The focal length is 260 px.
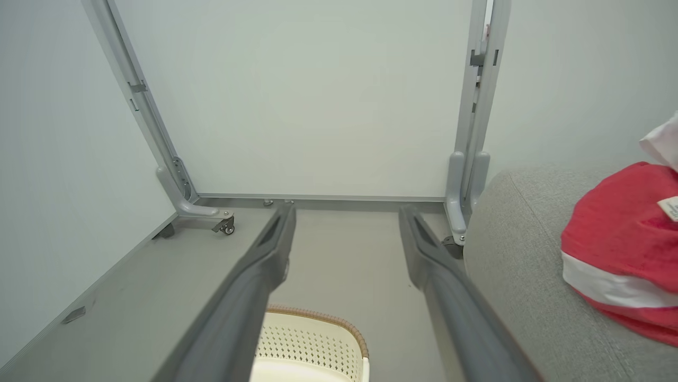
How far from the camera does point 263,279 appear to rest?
7.7cm

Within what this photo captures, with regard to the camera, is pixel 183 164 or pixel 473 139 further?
pixel 183 164

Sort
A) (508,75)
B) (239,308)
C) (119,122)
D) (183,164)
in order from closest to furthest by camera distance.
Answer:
(239,308) < (508,75) < (119,122) < (183,164)

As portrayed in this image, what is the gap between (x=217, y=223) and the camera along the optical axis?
897 millimetres

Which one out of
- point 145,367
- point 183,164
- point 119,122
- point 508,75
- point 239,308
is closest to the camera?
point 239,308

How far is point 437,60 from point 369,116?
21.8 centimetres

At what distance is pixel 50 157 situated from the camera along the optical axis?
54.7cm

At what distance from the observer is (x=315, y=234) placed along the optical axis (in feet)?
2.79

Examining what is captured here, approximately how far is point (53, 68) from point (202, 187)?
53.1 cm

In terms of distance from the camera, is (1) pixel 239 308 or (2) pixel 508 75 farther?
(2) pixel 508 75

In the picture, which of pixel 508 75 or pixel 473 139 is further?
pixel 473 139

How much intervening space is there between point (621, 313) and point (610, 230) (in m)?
0.07

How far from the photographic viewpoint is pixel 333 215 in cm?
92.6

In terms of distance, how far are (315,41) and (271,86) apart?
177 millimetres

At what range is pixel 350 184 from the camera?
2.834ft

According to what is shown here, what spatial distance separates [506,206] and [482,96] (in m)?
0.38

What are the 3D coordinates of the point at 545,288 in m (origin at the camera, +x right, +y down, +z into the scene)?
(0.226, 0.106, 0.277)

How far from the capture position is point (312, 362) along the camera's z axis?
1.615 feet

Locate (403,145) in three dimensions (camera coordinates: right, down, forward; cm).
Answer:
(19.1, -13.3, 75.9)

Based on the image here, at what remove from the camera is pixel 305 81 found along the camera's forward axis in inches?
28.23

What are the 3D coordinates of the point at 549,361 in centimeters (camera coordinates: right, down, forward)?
(20.3, 16.4, 24.0)

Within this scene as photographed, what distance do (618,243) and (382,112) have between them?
590 millimetres

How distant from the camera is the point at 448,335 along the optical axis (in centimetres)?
6.3
